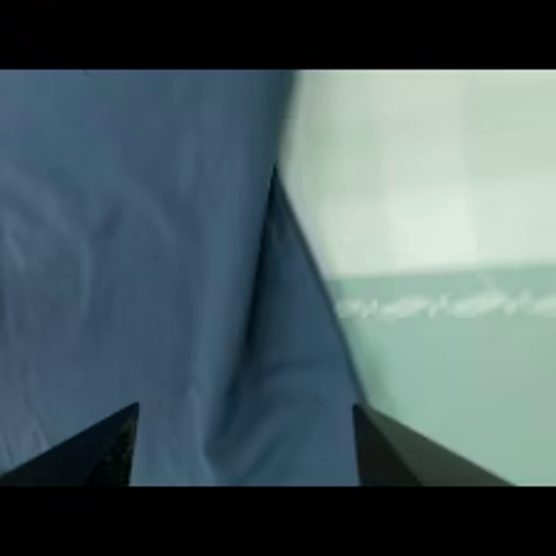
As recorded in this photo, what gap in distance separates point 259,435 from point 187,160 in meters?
0.181

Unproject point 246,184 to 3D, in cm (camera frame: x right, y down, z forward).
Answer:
(0.3, -7.2, 33.1)

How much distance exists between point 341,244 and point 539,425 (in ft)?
0.428

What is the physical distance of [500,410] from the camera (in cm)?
27.8

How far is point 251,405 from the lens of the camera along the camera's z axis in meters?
0.367

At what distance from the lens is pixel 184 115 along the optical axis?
34.6cm

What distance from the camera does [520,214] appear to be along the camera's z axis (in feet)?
0.830

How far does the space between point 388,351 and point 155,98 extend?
8.27 inches

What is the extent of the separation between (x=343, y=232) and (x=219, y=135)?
0.096m

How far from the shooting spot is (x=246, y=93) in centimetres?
31.8

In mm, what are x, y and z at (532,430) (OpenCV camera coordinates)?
(138, 58, 271)

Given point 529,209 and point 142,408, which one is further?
point 142,408

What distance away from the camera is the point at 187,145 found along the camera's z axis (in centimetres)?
35.0

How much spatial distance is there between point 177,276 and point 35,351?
0.187 meters

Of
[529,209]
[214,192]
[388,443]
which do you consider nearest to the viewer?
[388,443]

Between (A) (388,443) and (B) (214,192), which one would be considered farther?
(B) (214,192)

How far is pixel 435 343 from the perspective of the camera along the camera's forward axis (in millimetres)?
289

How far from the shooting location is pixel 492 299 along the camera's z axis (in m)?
0.269

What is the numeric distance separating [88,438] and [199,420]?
240mm

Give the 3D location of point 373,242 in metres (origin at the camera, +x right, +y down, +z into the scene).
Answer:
(0.069, -0.035, 0.296)

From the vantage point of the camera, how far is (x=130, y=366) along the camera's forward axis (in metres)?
0.427

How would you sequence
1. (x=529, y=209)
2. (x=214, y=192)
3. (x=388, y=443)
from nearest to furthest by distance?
(x=388, y=443)
(x=529, y=209)
(x=214, y=192)
